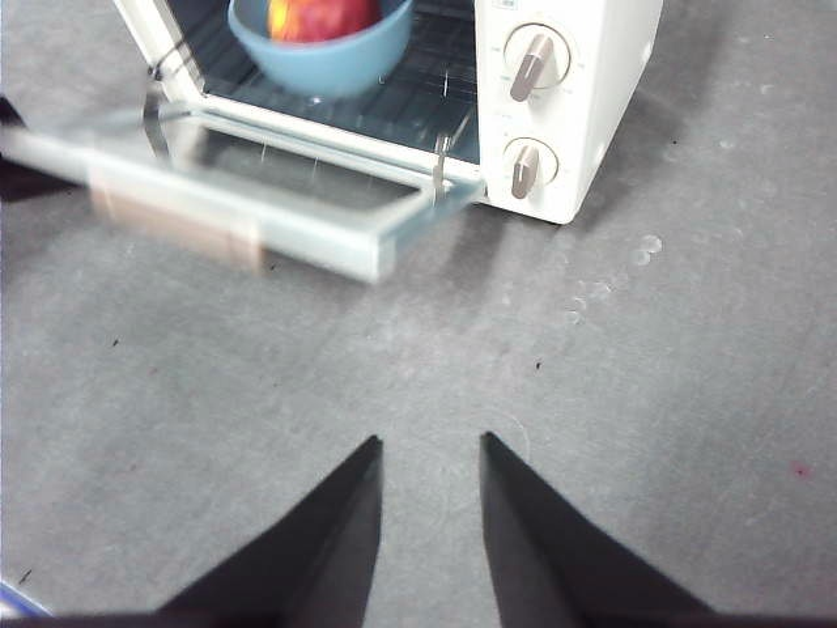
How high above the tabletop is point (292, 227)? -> 143 mm.
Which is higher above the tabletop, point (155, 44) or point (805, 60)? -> Point (155, 44).
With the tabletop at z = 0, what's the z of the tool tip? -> 230 mm.
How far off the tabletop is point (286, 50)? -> 126 mm.
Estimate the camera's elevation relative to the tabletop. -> 349 mm.
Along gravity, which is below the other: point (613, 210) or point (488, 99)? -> Point (613, 210).
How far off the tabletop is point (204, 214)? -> 143 mm.
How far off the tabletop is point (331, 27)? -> 133 mm.
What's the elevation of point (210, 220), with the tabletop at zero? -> 140 mm.
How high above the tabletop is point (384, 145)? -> 52 mm.
